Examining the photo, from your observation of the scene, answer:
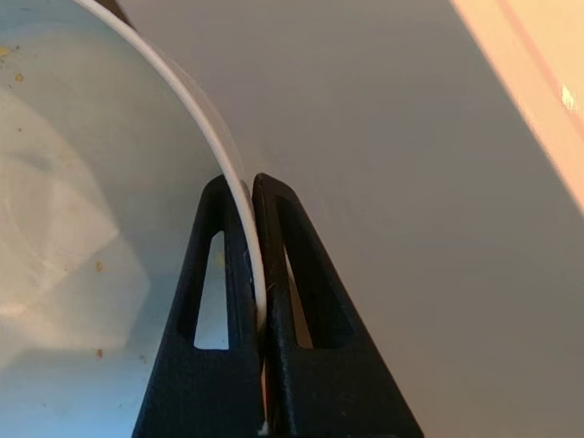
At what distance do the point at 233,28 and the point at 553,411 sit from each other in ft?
0.85

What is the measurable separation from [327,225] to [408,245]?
69 millimetres

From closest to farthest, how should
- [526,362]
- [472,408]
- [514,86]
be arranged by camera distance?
1. [514,86]
2. [526,362]
3. [472,408]

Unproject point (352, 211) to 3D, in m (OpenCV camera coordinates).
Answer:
(0.034, -0.004, 0.313)

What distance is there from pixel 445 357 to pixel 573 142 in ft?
0.52

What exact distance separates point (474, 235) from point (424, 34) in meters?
0.09

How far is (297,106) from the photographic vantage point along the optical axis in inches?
11.56

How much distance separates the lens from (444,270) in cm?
27.5

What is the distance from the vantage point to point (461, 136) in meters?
0.22

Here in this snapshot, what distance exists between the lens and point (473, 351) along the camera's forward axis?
0.30 m

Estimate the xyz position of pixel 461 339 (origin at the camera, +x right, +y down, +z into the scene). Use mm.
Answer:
(89, 64, 298)

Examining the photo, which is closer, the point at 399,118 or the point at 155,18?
the point at 399,118

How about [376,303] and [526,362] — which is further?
[376,303]

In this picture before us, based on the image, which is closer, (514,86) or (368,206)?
(514,86)

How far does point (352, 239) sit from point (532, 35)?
0.15m

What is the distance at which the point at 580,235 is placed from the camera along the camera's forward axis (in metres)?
0.20

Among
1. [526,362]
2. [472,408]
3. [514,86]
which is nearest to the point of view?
[514,86]

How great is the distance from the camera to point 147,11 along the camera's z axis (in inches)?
14.98

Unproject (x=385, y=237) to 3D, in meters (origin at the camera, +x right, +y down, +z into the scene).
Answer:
(0.050, 0.010, 0.301)

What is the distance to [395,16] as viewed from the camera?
0.21 metres

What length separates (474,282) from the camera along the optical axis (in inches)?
10.34

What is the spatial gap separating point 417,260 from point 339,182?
60mm

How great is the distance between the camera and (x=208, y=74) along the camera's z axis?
14.04 inches
